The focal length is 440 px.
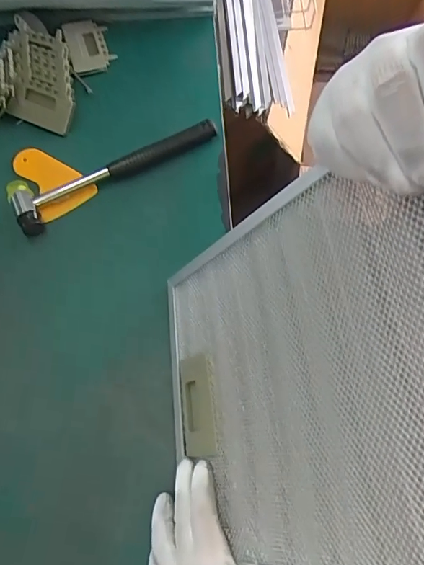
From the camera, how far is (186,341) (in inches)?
16.18

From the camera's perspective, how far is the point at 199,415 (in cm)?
38.5

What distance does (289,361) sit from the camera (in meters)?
0.30

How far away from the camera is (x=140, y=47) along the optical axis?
610mm

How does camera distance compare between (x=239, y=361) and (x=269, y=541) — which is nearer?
(x=269, y=541)

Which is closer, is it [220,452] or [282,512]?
[282,512]

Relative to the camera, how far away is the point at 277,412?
12.28 inches

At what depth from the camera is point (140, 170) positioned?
499 millimetres

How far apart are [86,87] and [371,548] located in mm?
546

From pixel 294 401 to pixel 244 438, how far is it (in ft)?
0.20

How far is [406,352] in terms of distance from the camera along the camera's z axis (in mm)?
240

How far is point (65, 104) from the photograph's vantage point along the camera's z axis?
20.15 inches

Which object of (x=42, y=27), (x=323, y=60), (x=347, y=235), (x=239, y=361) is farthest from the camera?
(x=323, y=60)

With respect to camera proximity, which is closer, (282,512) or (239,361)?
(282,512)

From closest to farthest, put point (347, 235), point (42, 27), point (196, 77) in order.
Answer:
point (347, 235)
point (42, 27)
point (196, 77)

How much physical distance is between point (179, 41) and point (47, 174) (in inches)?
10.81

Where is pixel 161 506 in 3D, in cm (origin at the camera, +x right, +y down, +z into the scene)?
(-4.3, 19.2, 37.3)

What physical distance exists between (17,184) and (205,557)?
1.340 feet

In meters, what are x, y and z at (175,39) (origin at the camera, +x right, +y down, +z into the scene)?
(-0.050, -0.337, 0.605)

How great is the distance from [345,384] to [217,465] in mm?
147

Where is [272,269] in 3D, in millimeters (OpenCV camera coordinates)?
(44, -10, 321)

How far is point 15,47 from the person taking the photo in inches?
20.81

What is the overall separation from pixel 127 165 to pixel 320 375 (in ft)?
1.08
